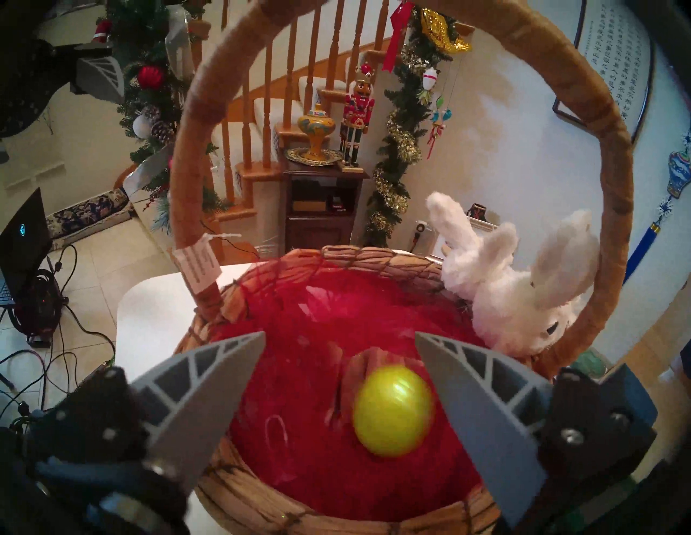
Depth estimate for point column 502, row 148, please. Use cm. No need to be exact. Tell me briefly.
Its depth is about 107 cm.
Of point column 354, row 390 and point column 206, row 83, which sits deeper in the scene? Tell me briefly.
Point column 354, row 390 is more distant.
Hey, which is nearer the camera, point column 107, row 233 or point column 272, row 124? Tell me briefly.
Looks like point column 272, row 124.
Between point column 313, row 154 and point column 237, row 60, which is at greater depth? Tell me briefly.
The more distant is point column 313, row 154.
how far apart point column 313, row 154 and point column 502, row 148
Use cm. No need to be exact. Tell me briefly.
That's roughly 83 cm.
